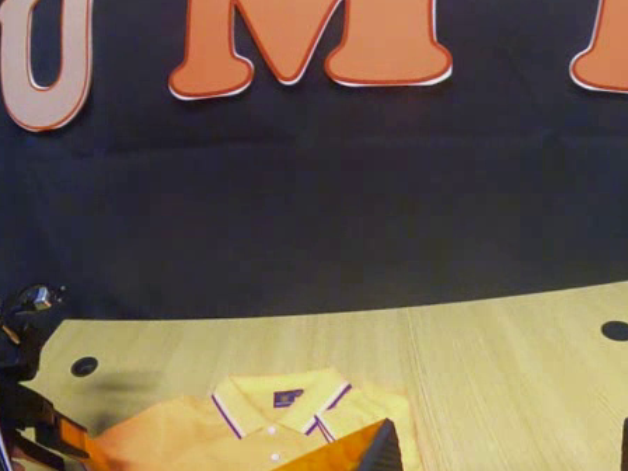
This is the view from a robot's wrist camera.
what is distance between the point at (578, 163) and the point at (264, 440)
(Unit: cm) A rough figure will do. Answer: Approx. 54 cm
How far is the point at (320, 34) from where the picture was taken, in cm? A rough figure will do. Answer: Approx. 48 cm
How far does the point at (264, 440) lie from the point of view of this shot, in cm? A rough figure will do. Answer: Approx. 44 cm
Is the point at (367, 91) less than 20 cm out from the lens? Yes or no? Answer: No
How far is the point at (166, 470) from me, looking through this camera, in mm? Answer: Approx. 407 mm
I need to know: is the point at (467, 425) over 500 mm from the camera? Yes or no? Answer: No
